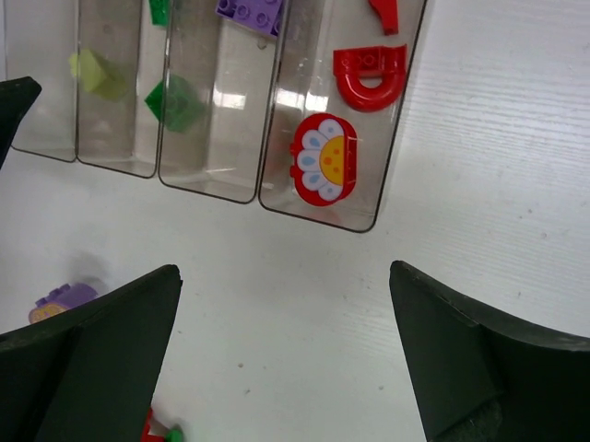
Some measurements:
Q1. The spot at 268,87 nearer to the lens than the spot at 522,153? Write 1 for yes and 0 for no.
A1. 0

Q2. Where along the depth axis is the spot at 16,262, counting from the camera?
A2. The camera is 0.419m from the spot at 16,262.

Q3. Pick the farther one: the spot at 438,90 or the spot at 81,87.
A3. The more distant is the spot at 81,87.

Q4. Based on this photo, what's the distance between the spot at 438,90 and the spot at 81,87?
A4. It's about 0.295m.

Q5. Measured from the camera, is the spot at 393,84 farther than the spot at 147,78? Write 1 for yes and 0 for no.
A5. 0

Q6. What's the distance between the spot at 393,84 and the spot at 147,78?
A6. Close to 0.211m.

